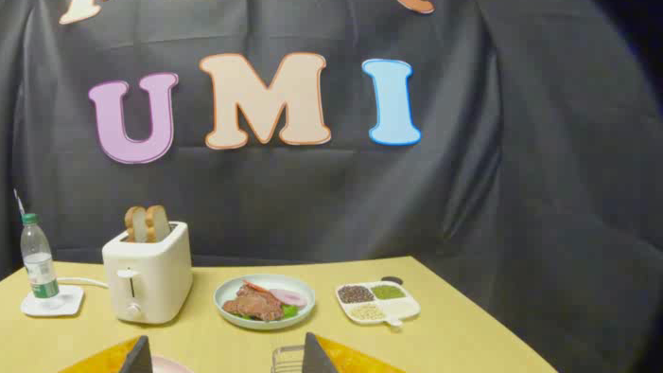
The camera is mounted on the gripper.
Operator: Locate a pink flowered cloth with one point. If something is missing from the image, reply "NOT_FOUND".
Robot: NOT_FOUND
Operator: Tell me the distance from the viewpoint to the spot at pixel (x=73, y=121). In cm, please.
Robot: 71.4 cm
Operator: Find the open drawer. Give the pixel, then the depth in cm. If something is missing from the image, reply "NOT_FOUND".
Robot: NOT_FOUND
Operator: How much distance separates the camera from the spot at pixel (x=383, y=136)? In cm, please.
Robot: 97.1 cm
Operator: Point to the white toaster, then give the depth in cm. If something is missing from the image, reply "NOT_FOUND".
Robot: (x=146, y=275), 42.6 cm
